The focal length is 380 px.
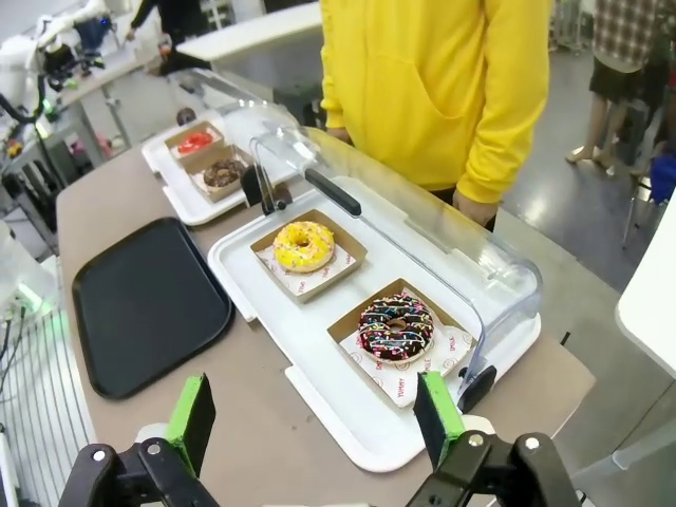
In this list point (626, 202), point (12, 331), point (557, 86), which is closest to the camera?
point (12, 331)

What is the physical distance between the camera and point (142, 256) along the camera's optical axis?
0.670 meters

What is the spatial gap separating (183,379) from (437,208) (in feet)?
1.319

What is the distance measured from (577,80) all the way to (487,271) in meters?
3.877

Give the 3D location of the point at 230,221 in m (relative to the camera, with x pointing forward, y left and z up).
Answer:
(0.699, 0.203, 0.075)

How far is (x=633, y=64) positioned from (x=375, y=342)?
218.9 cm

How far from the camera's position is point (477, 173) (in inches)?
21.96

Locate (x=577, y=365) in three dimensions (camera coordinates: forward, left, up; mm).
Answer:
(426, -317, -139)

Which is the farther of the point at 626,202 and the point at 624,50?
the point at 626,202

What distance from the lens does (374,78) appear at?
587 mm

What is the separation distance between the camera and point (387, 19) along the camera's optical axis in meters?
0.498

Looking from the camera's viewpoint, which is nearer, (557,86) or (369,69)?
(369,69)

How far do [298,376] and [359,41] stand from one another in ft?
1.724

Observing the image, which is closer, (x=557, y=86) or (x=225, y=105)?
(x=225, y=105)

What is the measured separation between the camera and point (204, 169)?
0.826m

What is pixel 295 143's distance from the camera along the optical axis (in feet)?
1.750

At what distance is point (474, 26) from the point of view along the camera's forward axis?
436 mm

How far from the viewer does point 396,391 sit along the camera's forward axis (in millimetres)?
433

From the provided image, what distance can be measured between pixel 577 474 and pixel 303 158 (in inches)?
39.86

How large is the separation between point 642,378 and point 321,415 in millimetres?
1338

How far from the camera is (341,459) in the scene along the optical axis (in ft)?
1.298

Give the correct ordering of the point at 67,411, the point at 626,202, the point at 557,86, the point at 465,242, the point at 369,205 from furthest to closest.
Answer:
the point at 557,86 → the point at 626,202 → the point at 67,411 → the point at 369,205 → the point at 465,242

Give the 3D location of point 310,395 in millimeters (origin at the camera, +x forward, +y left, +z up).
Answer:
(430, 34, -158)
